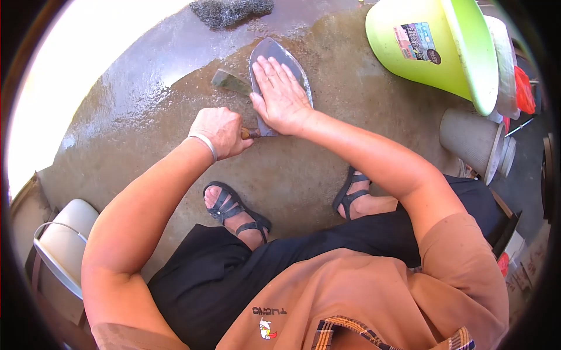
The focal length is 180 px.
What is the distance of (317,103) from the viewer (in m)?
0.401

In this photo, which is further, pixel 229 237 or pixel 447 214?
pixel 229 237

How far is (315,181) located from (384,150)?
0.939 feet

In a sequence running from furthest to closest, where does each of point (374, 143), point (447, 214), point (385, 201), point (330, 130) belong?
point (385, 201), point (330, 130), point (374, 143), point (447, 214)

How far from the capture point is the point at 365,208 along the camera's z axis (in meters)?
0.444

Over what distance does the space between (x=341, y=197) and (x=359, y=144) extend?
1.000 feet

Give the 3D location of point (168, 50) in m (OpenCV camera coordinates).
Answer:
(-0.253, -0.285, 0.262)

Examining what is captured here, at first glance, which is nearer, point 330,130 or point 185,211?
point 330,130

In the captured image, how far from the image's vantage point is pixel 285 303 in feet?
0.556

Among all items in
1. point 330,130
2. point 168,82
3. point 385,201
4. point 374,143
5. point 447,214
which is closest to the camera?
point 447,214

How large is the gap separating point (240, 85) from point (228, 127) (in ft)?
0.325

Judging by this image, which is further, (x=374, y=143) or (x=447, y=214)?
(x=374, y=143)

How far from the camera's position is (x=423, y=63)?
0.683 ft

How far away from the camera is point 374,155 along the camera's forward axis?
240mm

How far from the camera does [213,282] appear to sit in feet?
0.589

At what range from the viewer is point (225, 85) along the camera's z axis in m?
0.289

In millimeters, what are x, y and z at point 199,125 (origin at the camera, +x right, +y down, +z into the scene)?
(-133, -84, 257)

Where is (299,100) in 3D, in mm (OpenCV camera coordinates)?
(30, -139, 297)

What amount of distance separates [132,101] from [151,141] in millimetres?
118

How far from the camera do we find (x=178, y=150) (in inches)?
8.64

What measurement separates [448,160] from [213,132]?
1.025m

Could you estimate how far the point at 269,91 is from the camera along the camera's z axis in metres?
0.293

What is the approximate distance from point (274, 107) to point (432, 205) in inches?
11.22
